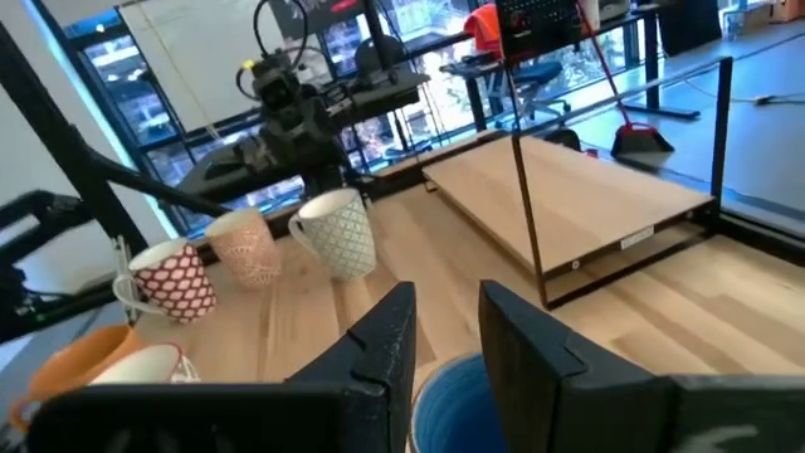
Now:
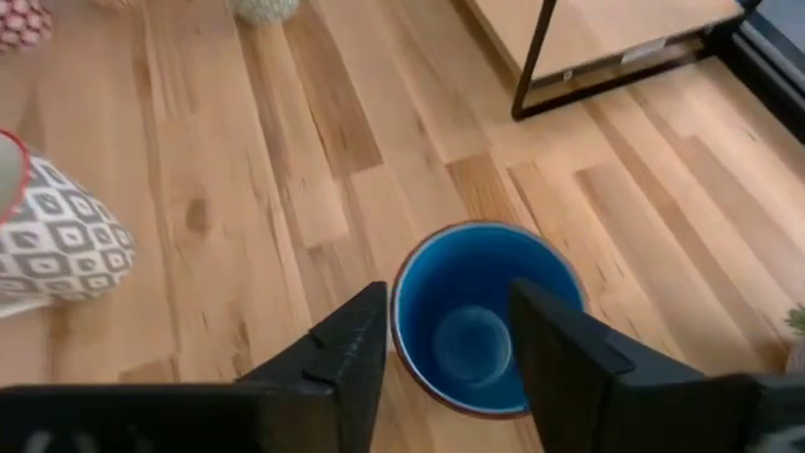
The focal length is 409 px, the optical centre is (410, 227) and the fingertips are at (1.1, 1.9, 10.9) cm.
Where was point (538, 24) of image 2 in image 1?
[528, 224]
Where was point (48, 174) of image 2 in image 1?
[189, 369]
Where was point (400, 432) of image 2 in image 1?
out of view
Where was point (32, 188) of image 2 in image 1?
[177, 374]
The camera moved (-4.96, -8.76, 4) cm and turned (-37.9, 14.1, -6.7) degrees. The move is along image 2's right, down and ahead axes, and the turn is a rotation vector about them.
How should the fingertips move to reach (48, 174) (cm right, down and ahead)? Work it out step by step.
Match in image 1: (189, 369)
Lens distortion: small
Without the rotation = (189, 369) rotated by (37.9, -14.1, 6.7) degrees = (26, 47)
Parallax in y = 47 − 174 = -127 px
Pixels from centre = 47 − 227 = -180 px
Depth = (focal length × move down − pixels from centre × move ahead) ÷ parallax = (409 × (-8.76) − (-180) × 4) ÷ (-127) = (-3582.84 − (-720)) ÷ (-127) = -2862.84 ÷ (-127) = 22.5 cm
Right of the camera ≈ -20.2 cm
Down from the camera ≈ -2.9 cm
Offset = (right, down, depth) − fingertips = (-20.2, -2.9, 22.5) − (1.1, 1.9, 10.9) = (-21.3, -4.8, 11.6) cm
Is that point where the fingertips would close? no
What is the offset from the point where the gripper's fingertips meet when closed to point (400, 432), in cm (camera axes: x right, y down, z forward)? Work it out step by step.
Match in image 1: out of view, so can't triangulate
Depth by eye ≈ 25.0 cm
Right of the camera = (x − centre x) × depth ÷ focal length = (400 − 410) × 25.0 ÷ 409 = -0.6 cm
Down from the camera = (y − centre y) × depth ÷ focal length = (432 − 227) × 25.0 ÷ 409 = 12.5 cm
Offset = (right, down, depth) − fingertips = (-0.6, 12.5, 25.0) − (1.1, 1.9, 10.9) = (-1.7, 10.6, 14.1) cm
Is that point where the fingertips would close? no
